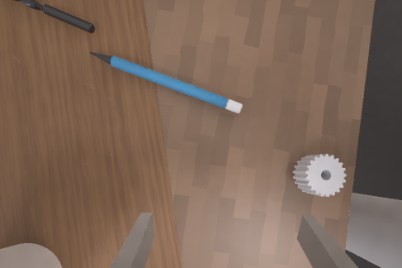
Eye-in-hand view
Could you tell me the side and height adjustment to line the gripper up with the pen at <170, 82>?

1.6 inches to the left and 2.2 inches up, roughly.

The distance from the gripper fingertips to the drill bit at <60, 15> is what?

Around 8.4 inches, I'd say.

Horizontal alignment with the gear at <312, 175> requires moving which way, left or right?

The answer is right.

